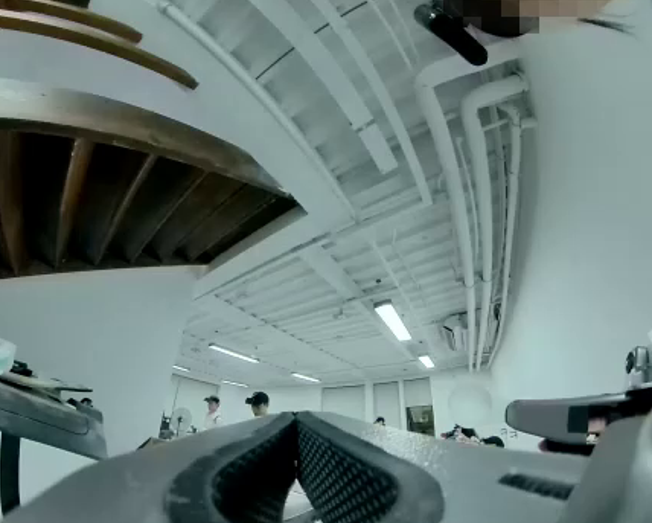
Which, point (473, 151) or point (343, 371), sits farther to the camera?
point (343, 371)

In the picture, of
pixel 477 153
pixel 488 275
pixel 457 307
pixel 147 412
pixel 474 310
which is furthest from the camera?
pixel 457 307

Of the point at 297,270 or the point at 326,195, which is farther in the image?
the point at 297,270

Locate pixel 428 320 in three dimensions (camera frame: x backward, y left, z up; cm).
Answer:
(-348.1, -164.8, -89.6)

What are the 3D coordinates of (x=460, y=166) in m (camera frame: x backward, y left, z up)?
(-1.289, -0.801, 0.574)

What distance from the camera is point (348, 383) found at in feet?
17.17

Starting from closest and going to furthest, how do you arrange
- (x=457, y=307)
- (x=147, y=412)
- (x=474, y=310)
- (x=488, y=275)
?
(x=147, y=412)
(x=488, y=275)
(x=474, y=310)
(x=457, y=307)

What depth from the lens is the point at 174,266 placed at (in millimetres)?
1812

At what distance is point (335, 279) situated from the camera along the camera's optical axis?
7.609 feet

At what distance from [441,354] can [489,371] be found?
4.262 feet

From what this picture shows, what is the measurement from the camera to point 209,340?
4.14 m

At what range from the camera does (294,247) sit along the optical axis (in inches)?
72.57

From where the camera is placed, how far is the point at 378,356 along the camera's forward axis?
483.0cm

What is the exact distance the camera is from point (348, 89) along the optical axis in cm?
95.9

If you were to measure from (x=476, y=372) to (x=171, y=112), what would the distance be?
241.88 inches

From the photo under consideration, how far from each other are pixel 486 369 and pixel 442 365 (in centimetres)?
102.6

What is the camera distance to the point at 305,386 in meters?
5.62

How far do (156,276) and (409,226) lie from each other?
2.25 meters

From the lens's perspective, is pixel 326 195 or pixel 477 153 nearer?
pixel 477 153

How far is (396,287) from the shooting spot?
2.46m

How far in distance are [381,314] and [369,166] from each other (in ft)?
5.21

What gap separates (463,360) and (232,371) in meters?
5.50

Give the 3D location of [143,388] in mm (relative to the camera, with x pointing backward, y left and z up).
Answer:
(-1308, 1444, -977)
